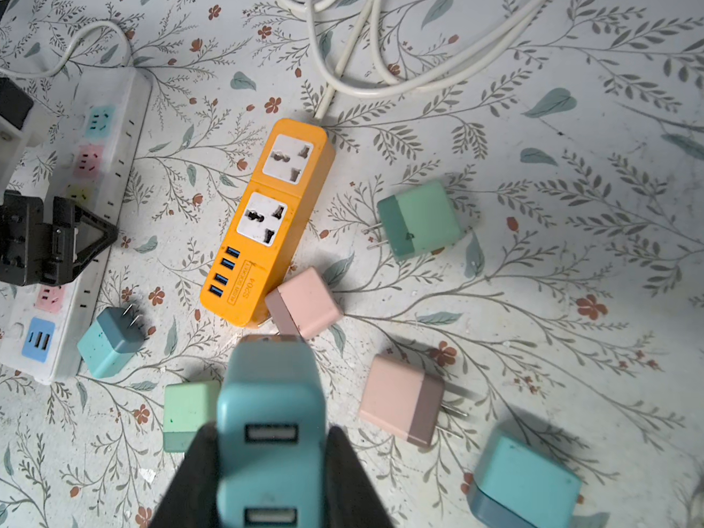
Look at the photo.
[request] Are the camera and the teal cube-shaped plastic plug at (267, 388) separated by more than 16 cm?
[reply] no
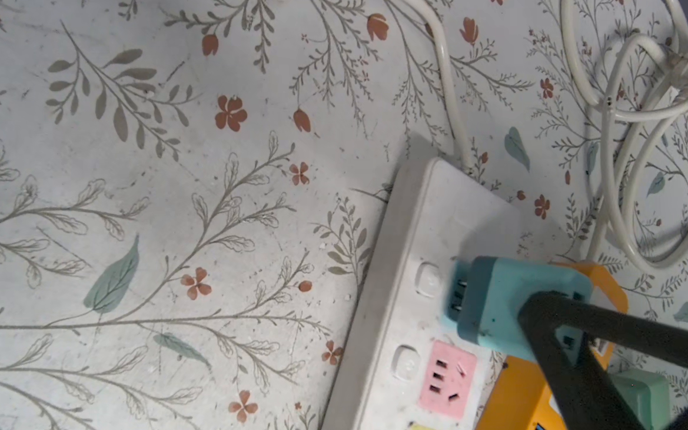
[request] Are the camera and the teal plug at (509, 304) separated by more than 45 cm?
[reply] no
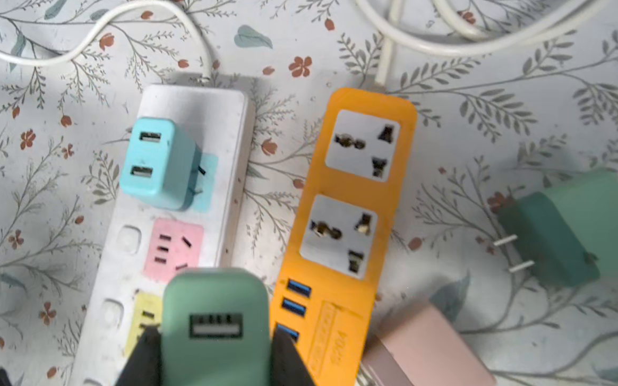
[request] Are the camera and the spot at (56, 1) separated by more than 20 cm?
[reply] yes
